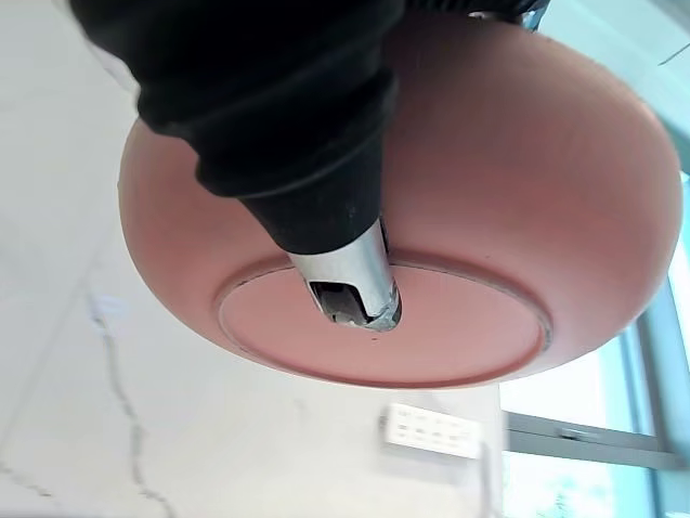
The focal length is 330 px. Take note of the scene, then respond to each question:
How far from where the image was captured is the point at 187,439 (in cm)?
49.3

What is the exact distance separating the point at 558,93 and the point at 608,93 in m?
0.019

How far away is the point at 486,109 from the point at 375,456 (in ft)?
2.273

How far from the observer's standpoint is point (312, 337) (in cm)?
18.3

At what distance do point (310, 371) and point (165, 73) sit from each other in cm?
22.2

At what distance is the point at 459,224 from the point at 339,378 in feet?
0.606

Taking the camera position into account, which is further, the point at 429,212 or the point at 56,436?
the point at 56,436

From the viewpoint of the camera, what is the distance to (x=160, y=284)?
0.152 metres

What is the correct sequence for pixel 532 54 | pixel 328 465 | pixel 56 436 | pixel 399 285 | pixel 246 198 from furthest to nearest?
pixel 328 465, pixel 56 436, pixel 399 285, pixel 532 54, pixel 246 198

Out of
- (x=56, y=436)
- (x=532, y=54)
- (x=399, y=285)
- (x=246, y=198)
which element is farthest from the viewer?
(x=56, y=436)

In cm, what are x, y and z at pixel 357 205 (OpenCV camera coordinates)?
(0.3, -1.2, 7.3)

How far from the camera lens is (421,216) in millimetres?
102

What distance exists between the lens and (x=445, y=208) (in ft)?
0.323

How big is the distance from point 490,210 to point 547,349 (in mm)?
97

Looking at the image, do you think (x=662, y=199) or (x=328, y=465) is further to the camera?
(x=328, y=465)

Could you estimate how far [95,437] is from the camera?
44.0 centimetres

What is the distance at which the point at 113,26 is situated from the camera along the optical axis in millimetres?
40

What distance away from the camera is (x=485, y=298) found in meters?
0.127

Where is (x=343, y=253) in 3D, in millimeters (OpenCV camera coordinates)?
(0, -1, 83)

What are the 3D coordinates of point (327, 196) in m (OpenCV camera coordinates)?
(-0.003, -0.012, 0.064)

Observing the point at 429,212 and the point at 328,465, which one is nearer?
the point at 429,212

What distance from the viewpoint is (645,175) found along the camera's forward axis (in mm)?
102

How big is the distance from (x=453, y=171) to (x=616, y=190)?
51mm
